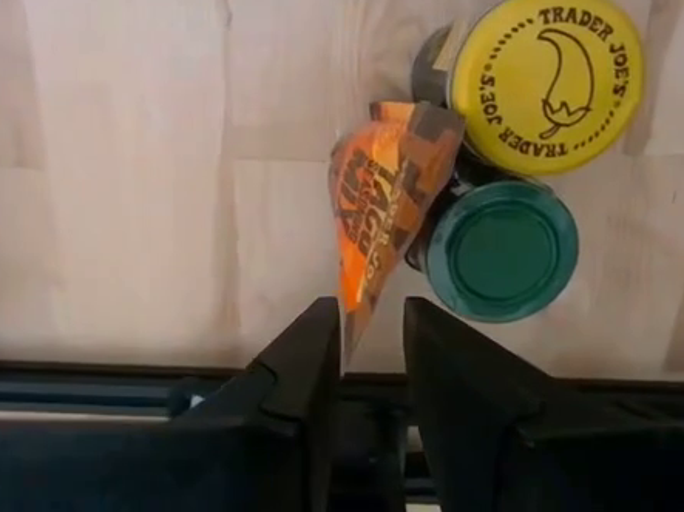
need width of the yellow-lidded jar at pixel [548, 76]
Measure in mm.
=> Probably around 46 mm.
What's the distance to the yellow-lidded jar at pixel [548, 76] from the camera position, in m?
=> It's roughly 0.126 m from the lens.
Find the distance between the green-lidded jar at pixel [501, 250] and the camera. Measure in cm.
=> Close to 14.1 cm.
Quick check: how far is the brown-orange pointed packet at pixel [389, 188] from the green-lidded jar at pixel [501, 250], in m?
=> I get 0.038 m.
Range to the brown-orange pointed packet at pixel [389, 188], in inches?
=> Somewhere near 6.1 in.
